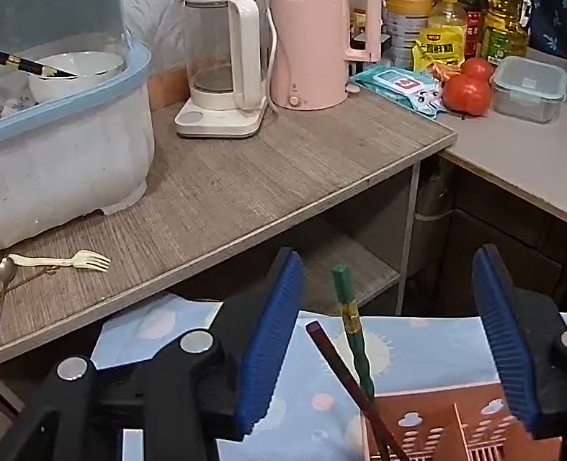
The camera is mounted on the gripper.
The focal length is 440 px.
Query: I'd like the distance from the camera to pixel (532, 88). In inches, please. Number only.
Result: 27.4
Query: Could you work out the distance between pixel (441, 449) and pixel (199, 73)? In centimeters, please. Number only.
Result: 66.4
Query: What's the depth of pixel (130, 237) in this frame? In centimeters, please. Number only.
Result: 52.5
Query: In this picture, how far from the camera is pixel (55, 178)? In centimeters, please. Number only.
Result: 46.1
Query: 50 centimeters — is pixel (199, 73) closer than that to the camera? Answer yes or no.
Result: no
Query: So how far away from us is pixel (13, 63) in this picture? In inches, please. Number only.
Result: 19.7
